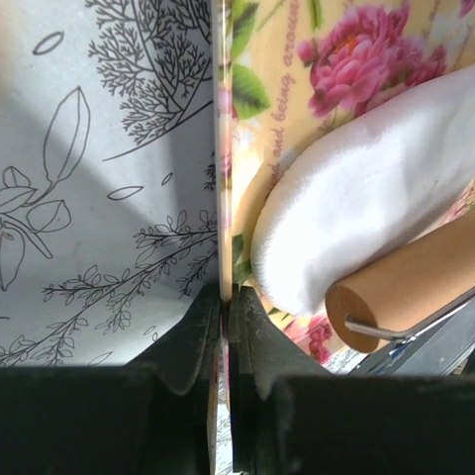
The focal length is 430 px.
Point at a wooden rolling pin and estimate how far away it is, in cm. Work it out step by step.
Location: (409, 284)
Edges: (410, 243), (447, 303)
Apparent size = √((447 - 410)² + (303 - 243)²) = 70 px
Real size ≈ 2.8 cm
Depth = focal length × real size / apparent size = 430 × 2.8 / 70 = 17.2 cm
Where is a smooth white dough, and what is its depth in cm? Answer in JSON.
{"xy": [379, 177], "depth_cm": 14.5}
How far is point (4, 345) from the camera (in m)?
0.109
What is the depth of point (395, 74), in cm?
13.2
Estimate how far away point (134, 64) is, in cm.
8.4
